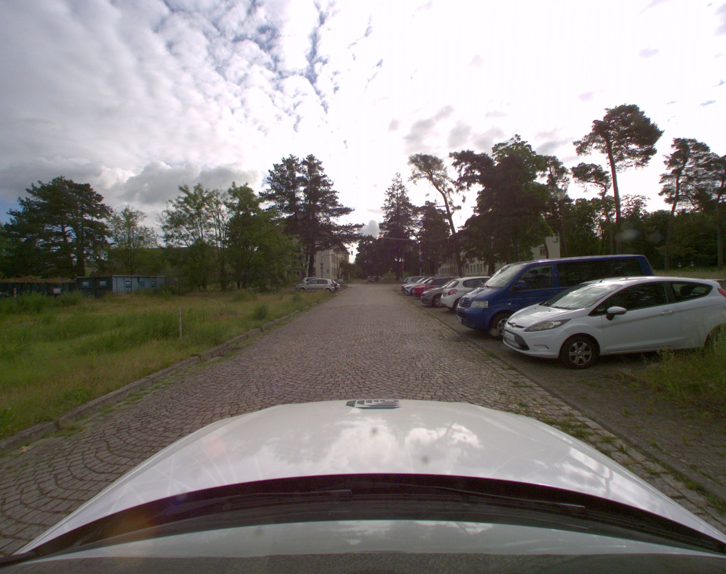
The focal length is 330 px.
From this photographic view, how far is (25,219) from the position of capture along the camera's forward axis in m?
48.6

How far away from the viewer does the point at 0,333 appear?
28.4ft

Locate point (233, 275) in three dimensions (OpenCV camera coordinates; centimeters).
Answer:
(-1166, -108, 2950)

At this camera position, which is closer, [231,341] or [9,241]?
[231,341]

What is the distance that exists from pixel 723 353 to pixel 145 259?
7003 centimetres

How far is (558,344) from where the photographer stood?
5.48 meters

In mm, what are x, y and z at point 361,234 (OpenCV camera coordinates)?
(-253, -8056, 50171)

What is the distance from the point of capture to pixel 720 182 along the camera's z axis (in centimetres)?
4848

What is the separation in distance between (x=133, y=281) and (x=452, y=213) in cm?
3968

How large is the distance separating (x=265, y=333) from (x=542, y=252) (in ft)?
274

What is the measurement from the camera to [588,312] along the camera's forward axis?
5510mm

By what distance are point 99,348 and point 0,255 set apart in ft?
239

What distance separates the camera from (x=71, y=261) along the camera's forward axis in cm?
4941

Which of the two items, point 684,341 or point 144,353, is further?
point 144,353

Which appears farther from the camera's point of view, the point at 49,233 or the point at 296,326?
the point at 49,233

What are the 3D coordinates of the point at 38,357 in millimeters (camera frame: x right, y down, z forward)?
(-6080, 1292, 6227)

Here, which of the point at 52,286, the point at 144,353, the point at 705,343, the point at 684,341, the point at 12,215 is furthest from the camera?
the point at 12,215

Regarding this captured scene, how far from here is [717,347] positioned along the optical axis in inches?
159

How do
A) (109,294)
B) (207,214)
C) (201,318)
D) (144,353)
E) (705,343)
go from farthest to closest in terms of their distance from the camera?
1. (207,214)
2. (109,294)
3. (201,318)
4. (144,353)
5. (705,343)

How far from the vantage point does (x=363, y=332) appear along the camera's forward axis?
916cm

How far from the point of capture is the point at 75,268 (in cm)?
5046

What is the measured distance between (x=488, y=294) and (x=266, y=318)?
7625 mm

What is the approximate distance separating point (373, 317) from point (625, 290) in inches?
301
